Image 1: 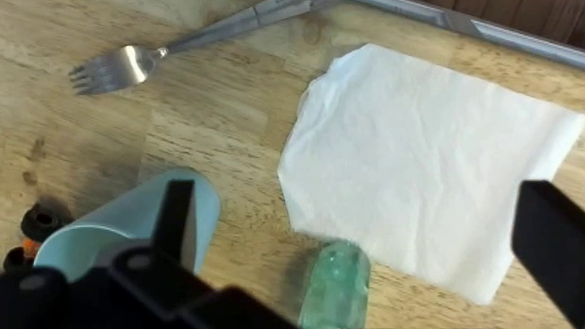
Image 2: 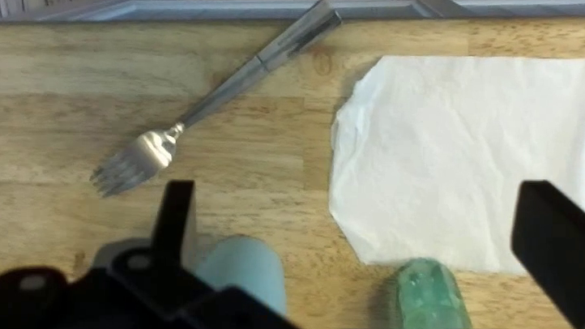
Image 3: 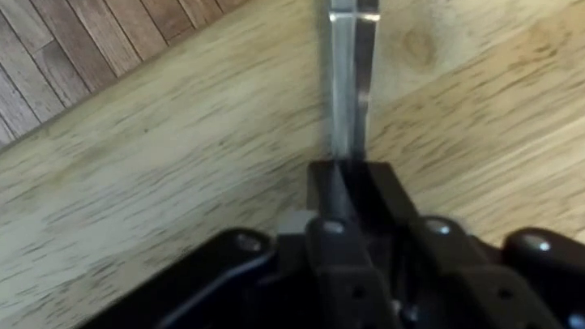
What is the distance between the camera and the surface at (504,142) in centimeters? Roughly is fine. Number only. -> 18
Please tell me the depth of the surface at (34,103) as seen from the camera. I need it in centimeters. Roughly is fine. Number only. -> 109
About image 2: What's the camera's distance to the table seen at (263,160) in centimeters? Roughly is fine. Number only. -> 40
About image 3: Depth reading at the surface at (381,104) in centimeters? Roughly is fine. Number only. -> 18
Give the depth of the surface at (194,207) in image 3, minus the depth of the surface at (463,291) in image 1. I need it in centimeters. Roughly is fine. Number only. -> -25
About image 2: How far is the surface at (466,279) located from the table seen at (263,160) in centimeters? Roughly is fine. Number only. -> 16
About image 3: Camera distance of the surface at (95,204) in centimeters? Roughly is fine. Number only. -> 18
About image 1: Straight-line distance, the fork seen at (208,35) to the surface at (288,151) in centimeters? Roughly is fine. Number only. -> 10
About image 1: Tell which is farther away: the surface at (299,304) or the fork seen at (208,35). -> surface at (299,304)
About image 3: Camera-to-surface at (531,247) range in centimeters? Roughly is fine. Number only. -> 12
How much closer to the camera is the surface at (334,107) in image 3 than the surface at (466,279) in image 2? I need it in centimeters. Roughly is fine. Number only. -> 25
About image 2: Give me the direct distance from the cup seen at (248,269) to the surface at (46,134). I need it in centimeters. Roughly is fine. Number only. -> 17
